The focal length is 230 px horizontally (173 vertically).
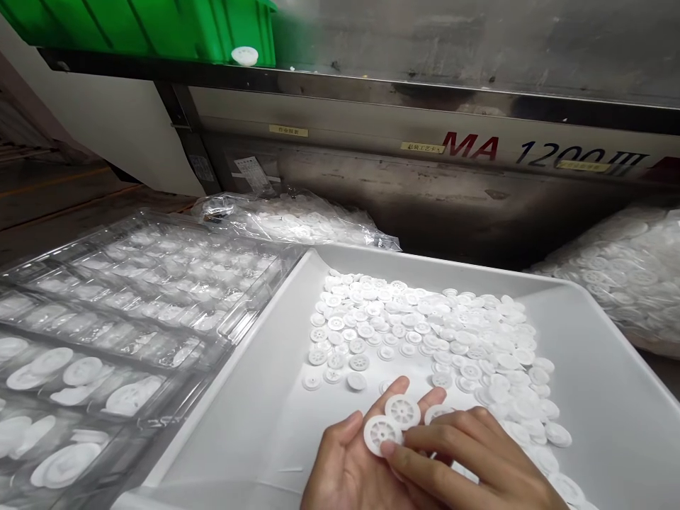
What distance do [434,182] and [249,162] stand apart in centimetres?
38.5

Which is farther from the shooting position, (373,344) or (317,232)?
(317,232)

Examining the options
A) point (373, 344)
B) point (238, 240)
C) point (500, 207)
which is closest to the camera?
point (373, 344)

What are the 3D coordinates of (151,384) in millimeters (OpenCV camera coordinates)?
(-175, 160, 217)

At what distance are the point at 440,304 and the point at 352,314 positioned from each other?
0.164m

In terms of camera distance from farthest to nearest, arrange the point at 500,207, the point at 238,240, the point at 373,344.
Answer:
the point at 500,207 > the point at 238,240 > the point at 373,344

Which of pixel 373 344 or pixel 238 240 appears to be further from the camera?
pixel 238 240

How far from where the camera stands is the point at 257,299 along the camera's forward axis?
32.1 centimetres

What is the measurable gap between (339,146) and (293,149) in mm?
93

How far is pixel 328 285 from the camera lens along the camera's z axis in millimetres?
431

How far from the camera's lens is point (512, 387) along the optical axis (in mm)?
308

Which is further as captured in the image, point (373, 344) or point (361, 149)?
point (361, 149)

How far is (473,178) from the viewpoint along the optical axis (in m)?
0.424

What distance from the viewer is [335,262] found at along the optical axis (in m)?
0.454

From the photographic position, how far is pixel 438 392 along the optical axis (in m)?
0.195

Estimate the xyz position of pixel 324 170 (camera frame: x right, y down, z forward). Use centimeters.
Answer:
(-3.2, -23.4, 47.3)

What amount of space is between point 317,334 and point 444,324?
213 mm

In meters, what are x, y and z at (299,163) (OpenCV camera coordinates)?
(-0.084, -0.251, 0.472)

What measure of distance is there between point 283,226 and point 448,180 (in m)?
0.339

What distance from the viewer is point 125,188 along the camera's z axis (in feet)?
6.804

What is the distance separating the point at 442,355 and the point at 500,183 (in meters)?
0.420

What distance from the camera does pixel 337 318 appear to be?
37.7 centimetres

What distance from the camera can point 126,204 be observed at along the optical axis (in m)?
1.993
